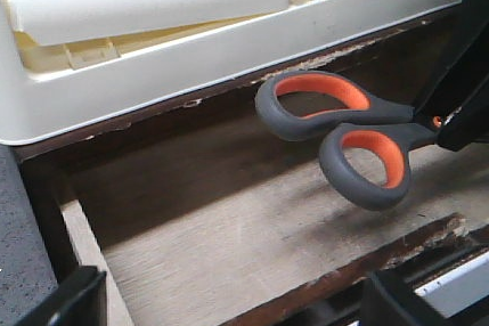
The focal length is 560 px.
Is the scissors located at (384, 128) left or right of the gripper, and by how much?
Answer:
right: 2.9 inches
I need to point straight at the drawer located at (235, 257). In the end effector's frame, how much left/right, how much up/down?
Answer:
right: 0.1 inches, then down: 3.4 inches
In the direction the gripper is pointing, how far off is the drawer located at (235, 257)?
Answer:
approximately 6.4 inches
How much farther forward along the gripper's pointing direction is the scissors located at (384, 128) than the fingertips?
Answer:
approximately 6.0 inches
